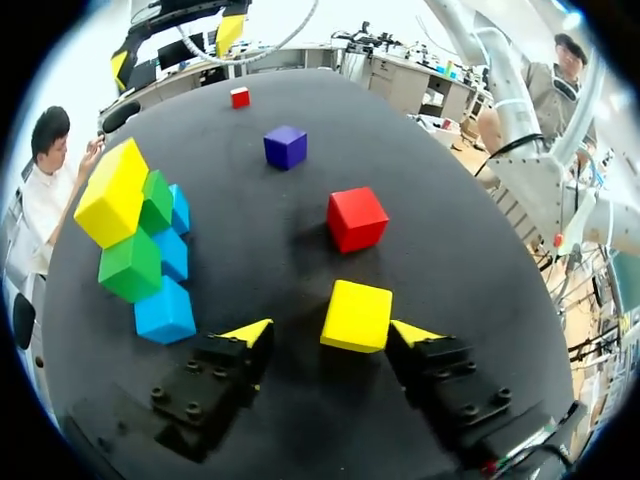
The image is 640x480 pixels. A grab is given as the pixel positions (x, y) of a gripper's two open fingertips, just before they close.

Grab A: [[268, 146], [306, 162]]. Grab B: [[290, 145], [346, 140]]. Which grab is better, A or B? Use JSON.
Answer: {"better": "A", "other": "finger_hits_object"}

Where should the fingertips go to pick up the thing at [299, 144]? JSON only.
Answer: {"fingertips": [[256, 155], [316, 152]]}

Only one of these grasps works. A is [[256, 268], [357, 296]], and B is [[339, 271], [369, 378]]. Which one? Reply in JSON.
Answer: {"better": "B", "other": "finger_hits_object"}

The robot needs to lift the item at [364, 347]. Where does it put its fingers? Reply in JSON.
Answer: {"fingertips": [[307, 311], [394, 331]]}

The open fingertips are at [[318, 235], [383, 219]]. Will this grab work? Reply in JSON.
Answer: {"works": true}

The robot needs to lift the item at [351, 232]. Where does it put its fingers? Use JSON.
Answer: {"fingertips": [[303, 235], [397, 221]]}

